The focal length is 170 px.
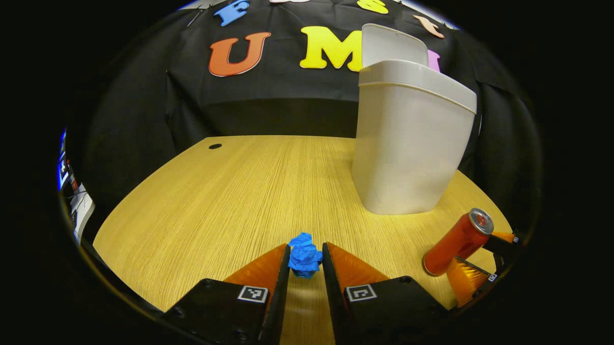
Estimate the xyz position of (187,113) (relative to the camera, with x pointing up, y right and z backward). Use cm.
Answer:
(30.9, -52.9, -53.7)

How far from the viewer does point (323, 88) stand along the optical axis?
1.743 feet

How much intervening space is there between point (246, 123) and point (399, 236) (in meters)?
0.631

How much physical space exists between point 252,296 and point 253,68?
70.2 cm

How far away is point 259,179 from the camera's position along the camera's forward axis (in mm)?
318

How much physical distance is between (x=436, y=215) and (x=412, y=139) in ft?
0.618

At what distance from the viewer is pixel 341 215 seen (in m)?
0.235

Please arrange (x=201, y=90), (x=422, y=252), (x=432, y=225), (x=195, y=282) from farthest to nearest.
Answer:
(x=201, y=90) > (x=432, y=225) > (x=422, y=252) > (x=195, y=282)

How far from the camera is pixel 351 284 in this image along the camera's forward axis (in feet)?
0.242

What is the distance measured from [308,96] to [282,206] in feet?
1.591

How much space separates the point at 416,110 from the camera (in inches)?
5.82

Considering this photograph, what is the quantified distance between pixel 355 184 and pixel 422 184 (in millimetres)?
136

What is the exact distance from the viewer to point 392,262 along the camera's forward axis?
0.501 feet

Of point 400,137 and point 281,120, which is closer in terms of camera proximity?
point 400,137

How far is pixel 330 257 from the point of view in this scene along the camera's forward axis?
0.114 meters

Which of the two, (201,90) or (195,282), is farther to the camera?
(201,90)

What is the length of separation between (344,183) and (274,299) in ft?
0.914

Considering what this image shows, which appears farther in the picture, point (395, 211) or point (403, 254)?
point (395, 211)

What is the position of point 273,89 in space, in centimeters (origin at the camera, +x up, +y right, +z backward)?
(35.3, -12.5, -52.7)

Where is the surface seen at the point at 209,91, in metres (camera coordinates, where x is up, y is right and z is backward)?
(0.382, -0.397, -0.498)

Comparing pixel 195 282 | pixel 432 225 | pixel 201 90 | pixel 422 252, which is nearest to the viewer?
pixel 195 282

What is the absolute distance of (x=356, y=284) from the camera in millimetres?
72

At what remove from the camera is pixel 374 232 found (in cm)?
20.3
